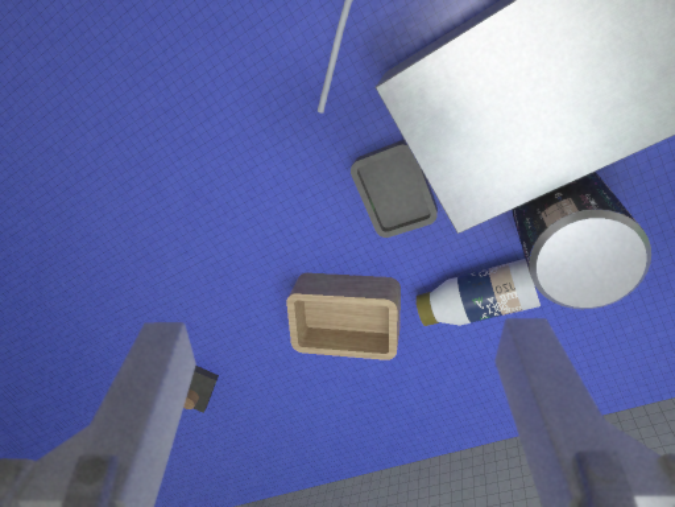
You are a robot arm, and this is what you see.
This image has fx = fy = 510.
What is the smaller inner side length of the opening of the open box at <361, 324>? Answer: 54 millimeters
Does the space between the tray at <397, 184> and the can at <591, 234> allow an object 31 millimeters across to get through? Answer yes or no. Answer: yes
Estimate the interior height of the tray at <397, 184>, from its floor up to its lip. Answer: 9 millimeters
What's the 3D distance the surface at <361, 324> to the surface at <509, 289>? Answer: 153 millimeters
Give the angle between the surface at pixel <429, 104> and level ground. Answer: 0°
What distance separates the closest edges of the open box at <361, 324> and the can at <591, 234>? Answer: 120 millimeters
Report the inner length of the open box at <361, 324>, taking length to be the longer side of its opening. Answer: 89 millimeters
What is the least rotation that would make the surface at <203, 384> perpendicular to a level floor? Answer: 89°
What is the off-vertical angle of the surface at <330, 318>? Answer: 90°
